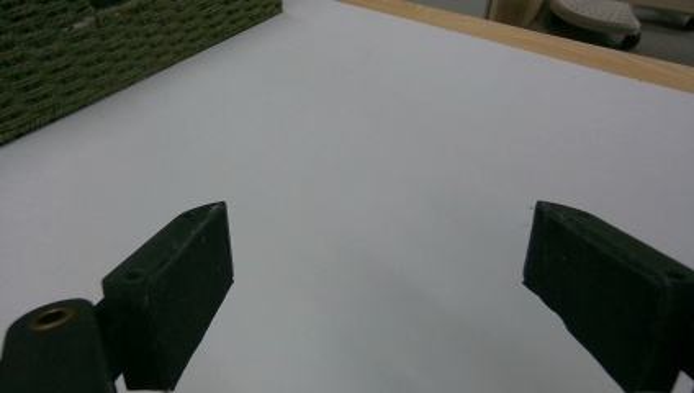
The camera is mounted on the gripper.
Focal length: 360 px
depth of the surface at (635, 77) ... 35.1cm
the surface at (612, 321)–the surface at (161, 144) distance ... 33.7cm
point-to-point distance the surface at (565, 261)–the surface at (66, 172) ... 36.4cm
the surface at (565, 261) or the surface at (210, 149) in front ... the surface at (565, 261)
